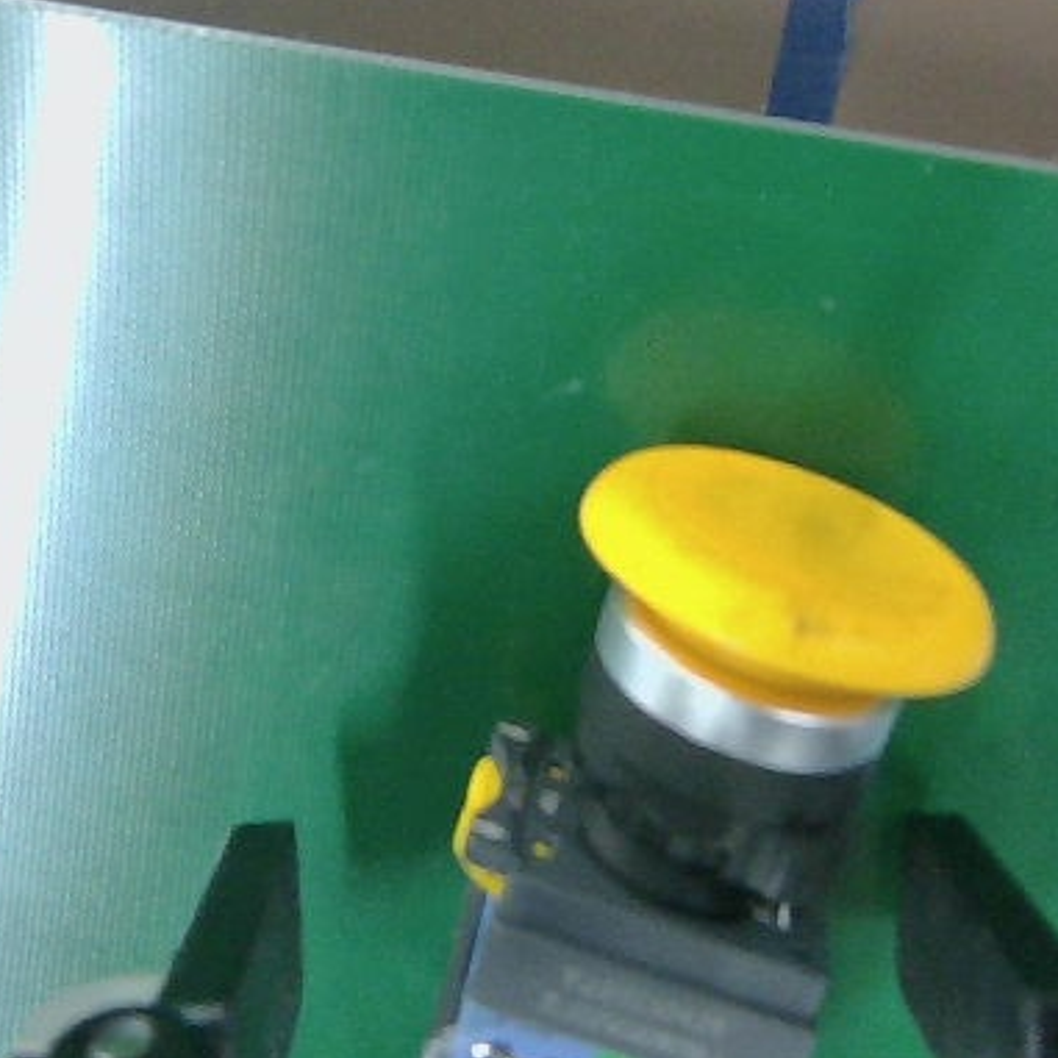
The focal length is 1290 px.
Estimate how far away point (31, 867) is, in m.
0.162
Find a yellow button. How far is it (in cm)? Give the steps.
Pixel: (784, 584)
Opposite edges: (590, 489), (970, 679)
Size in the image = sqrt((970 - 590)^2 + (679 - 489)^2) = 425 px
Real size ≈ 4.2 cm
Distance from the camera = focal length * real size / size in the image = 1290 * 4.2 / 425 = 12.7 cm
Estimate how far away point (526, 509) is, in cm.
14.4
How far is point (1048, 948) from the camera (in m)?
0.119
